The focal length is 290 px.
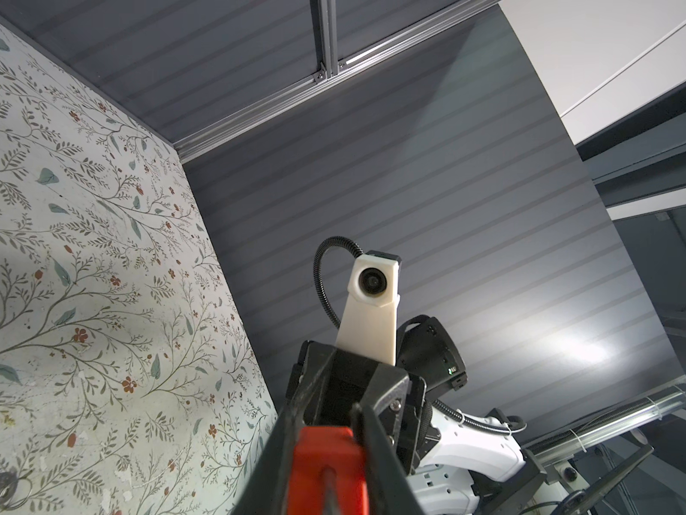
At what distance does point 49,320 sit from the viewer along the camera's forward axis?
0.853ft

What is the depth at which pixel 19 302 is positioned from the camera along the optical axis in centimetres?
24.1

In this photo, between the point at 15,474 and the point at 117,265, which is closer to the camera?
the point at 15,474

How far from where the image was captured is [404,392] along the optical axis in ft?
0.64

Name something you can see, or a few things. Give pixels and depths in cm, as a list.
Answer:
- red padlock (327, 468): 7.1 cm

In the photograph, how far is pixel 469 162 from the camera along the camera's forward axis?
2.521ft

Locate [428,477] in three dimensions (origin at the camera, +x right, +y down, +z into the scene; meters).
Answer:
(0.122, 0.297, 0.427)

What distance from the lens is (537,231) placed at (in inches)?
29.83

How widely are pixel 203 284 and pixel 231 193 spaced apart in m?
0.29

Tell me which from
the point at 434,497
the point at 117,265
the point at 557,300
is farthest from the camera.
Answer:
the point at 557,300

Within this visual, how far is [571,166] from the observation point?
30.08 inches

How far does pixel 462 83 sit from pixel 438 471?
2.676 ft

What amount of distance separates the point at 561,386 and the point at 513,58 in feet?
2.56

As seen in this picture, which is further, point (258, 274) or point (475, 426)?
point (258, 274)

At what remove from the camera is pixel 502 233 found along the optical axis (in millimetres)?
759

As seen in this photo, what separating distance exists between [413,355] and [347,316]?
0.10 m

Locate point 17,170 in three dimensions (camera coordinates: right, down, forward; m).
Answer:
(-0.348, -0.087, 0.285)

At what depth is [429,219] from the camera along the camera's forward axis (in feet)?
2.50
